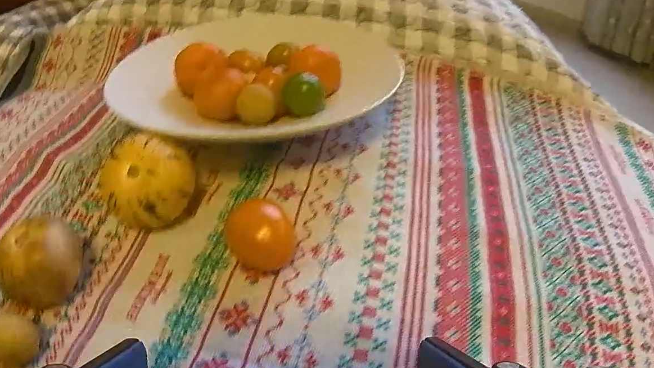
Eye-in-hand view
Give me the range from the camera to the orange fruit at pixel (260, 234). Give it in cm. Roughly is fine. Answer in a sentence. The distance between the camera and the orange fruit at pixel (260, 234) comes out to 19 cm.
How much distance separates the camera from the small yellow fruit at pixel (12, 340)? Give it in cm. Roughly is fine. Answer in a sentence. The distance from the camera to the small yellow fruit at pixel (12, 340) is 16 cm.
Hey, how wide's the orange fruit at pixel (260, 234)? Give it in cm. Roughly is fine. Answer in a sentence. The span of the orange fruit at pixel (260, 234) from edge to edge is 3 cm.
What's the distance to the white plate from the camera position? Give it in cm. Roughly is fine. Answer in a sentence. Looking through the camera, the white plate is about 27 cm away.
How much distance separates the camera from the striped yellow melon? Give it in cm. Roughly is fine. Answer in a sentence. The camera is separated from the striped yellow melon by 20 cm.
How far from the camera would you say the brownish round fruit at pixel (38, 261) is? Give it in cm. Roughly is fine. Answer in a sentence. In this image, the depth of the brownish round fruit at pixel (38, 261) is roughly 17 cm.
